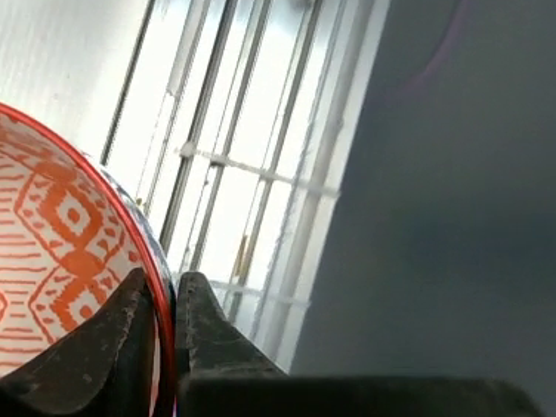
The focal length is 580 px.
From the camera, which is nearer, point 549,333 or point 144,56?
point 144,56

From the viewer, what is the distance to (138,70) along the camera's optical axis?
29.8 centimetres

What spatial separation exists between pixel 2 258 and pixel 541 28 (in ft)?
1.206

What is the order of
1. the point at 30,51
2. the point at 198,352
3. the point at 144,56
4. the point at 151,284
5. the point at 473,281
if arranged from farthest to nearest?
the point at 473,281, the point at 144,56, the point at 30,51, the point at 151,284, the point at 198,352

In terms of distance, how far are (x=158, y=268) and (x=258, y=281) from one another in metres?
0.200

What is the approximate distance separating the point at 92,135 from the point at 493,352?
287 mm

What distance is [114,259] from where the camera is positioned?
163mm

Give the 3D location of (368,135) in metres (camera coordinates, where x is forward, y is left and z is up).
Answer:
(0.354, -0.052, 0.043)

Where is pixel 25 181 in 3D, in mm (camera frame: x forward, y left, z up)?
(159, 73, 8)

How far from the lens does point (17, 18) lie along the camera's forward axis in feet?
0.887

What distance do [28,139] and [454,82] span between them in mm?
294

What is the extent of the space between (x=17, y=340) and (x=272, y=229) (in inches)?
7.07

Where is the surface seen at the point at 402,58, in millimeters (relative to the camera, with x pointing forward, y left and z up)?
(362, -73, 89)

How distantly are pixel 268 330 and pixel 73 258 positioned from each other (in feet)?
0.595

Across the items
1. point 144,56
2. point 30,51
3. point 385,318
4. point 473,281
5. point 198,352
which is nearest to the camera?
point 198,352

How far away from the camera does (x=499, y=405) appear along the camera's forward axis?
0.116 feet

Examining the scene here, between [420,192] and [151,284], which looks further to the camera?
[420,192]

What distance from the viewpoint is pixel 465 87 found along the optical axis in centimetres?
38.0

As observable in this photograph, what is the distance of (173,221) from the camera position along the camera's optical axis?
1.015 feet

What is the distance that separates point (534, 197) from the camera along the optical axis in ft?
1.321

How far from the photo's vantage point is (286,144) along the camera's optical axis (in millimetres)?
333

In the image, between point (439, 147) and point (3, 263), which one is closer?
point (3, 263)

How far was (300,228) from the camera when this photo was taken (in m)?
0.338
